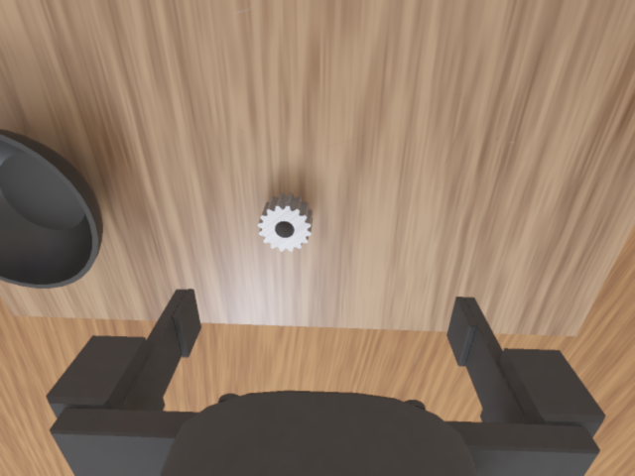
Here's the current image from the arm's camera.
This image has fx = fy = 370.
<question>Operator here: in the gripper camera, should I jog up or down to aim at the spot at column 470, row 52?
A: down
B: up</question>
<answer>B</answer>
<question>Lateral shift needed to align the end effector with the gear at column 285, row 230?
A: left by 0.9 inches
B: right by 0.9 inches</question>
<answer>A</answer>
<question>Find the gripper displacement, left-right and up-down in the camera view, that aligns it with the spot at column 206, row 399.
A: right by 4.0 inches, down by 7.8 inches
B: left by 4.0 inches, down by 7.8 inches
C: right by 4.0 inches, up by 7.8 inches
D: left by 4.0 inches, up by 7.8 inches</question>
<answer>B</answer>
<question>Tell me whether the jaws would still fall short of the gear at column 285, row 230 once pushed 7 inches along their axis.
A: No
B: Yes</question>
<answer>A</answer>
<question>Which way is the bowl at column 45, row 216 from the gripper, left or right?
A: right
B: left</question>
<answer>B</answer>
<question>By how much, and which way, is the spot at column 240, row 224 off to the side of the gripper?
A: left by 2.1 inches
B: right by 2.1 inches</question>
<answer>A</answer>
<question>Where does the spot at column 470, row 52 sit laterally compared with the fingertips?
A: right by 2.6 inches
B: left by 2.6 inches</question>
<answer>A</answer>
